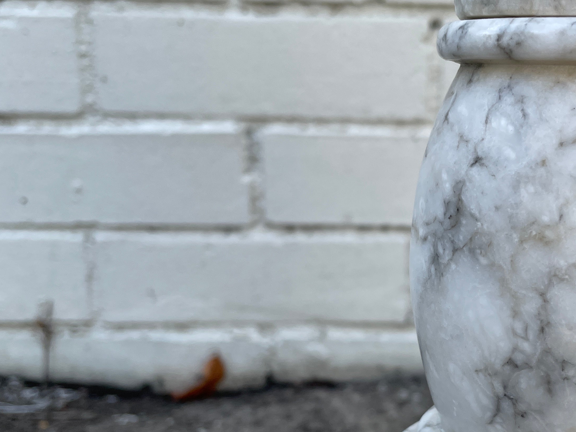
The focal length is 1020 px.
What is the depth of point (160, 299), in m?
0.83
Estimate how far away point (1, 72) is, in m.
0.77
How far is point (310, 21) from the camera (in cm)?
75.8
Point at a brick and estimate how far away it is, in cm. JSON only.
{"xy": [263, 65], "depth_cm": 76.6}
